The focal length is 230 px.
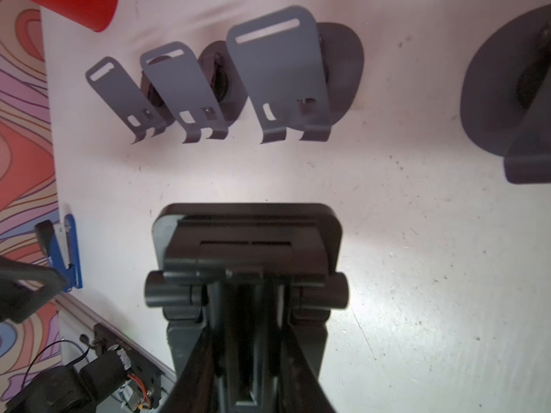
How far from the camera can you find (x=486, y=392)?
0.194m

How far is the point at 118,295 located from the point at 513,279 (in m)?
0.522

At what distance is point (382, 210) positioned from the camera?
0.681ft

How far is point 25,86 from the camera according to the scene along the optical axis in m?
0.441

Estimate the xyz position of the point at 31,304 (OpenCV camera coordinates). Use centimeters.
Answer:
(-20.3, 7.6, 17.0)

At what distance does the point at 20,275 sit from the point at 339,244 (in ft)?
0.747

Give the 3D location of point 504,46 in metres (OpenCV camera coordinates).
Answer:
(0.145, -0.095, 0.166)

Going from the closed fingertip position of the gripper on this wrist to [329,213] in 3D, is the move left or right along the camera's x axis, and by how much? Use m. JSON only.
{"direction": "right", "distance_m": 0.030}

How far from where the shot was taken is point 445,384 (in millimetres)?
204

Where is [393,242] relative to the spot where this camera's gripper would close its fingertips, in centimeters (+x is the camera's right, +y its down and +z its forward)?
(10.8, -2.3, 11.3)

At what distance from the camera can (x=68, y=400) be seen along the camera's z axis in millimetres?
303

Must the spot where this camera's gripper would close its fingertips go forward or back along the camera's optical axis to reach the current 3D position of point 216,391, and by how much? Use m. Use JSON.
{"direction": "back", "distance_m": 0.030}

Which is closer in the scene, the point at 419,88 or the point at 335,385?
the point at 419,88

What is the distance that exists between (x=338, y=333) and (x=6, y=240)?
68.6cm

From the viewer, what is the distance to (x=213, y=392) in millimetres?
66

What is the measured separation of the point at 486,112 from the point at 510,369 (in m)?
0.171

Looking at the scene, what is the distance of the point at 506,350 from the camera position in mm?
186

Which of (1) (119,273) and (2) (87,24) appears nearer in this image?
(2) (87,24)

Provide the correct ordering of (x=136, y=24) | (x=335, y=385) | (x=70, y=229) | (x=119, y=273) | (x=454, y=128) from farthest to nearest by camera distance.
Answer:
1. (x=70, y=229)
2. (x=119, y=273)
3. (x=136, y=24)
4. (x=335, y=385)
5. (x=454, y=128)

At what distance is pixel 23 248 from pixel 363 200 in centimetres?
71.3

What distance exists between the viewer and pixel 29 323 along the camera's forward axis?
499mm

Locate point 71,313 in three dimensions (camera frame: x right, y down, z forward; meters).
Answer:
(-0.497, 0.244, 0.509)

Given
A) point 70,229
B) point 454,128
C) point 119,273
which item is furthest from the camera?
point 70,229

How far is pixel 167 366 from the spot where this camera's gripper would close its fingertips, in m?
0.371

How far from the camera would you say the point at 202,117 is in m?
0.233

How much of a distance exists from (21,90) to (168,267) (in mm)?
681
